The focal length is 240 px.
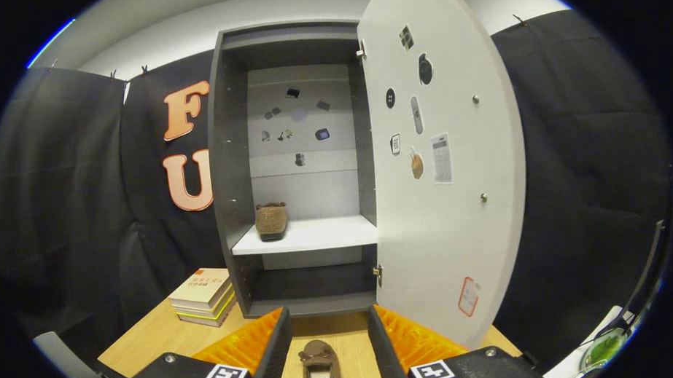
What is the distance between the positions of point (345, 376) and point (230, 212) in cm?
51.0

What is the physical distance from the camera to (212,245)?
93.4cm

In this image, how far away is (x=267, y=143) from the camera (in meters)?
0.732

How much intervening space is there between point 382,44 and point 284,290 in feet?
2.344

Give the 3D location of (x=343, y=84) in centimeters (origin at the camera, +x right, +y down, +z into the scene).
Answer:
(2.8, -41.3, 75.1)

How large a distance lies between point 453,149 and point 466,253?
0.400ft

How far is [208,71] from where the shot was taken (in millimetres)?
888

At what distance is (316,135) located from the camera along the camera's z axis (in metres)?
0.753

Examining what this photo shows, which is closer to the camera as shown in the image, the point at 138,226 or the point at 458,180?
the point at 458,180

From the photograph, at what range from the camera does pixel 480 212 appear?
19.0 cm

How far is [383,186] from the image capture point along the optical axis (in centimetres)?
45.4

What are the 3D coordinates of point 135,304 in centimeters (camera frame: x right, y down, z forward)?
(-99.3, 62.2, 71.6)

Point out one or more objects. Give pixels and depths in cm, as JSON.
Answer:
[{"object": "brown slipper", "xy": [321, 373], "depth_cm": 34.4}]

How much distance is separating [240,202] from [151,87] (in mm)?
1049

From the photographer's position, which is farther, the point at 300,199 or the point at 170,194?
the point at 170,194

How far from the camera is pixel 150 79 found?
0.873 m

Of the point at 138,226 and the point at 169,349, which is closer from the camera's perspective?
the point at 169,349

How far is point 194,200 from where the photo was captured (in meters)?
0.915
